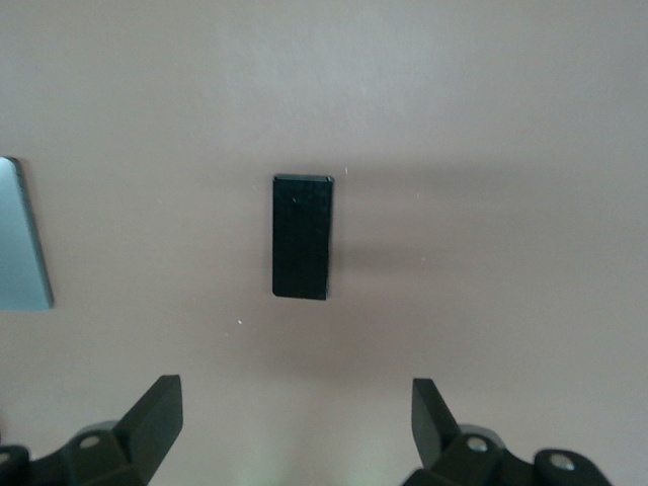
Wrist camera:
Quick one: point (x=352, y=19) nearer the lens than point (x=358, y=271)? (Y/N) Answer: Y
What is the depth value of point (x=181, y=119) in inches? Answer: 18.0
Give the depth of point (x=406, y=245) relative to the camera. (Unit: inches) Answer: 19.1
Let me know whether point (x=188, y=93) is farther from the camera than 8 inches. (Y/N) Answer: Y
Point (x=281, y=240) — depth in inches? Answer: 19.1
